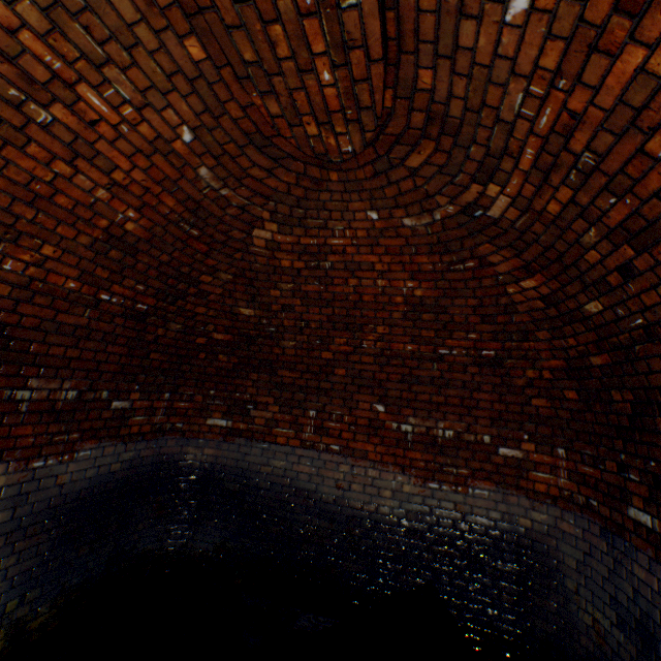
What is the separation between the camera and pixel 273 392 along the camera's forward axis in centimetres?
421

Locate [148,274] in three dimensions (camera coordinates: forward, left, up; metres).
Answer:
(3.11, 1.71, 0.53)

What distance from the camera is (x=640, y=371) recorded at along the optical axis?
2152mm

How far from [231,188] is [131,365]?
82.9 inches

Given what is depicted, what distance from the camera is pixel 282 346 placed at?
4.12m

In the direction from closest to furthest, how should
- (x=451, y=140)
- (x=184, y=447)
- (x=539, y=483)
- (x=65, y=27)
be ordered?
1. (x=65, y=27)
2. (x=451, y=140)
3. (x=539, y=483)
4. (x=184, y=447)

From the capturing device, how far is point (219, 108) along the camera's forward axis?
213 centimetres

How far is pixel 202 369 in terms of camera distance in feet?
14.0

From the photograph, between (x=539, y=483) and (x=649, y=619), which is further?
(x=539, y=483)

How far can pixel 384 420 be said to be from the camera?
384cm

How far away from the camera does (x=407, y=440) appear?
3754 millimetres

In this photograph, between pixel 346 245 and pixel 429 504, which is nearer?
pixel 346 245

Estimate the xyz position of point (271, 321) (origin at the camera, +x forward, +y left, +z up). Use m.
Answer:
(4.07, 0.73, 0.11)

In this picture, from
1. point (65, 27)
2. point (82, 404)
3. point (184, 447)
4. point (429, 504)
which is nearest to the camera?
point (65, 27)

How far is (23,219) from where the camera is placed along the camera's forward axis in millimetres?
2125

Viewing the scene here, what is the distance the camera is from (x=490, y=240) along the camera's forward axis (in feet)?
8.93

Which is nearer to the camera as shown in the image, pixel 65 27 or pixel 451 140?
pixel 65 27

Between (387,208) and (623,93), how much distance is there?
1688 mm

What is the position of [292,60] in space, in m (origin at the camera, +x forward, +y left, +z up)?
(1.69, 0.19, 1.38)

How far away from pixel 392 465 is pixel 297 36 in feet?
12.3

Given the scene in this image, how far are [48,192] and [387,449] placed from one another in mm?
3737

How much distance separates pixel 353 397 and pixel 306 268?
5.28ft

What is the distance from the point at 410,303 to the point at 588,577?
284 centimetres
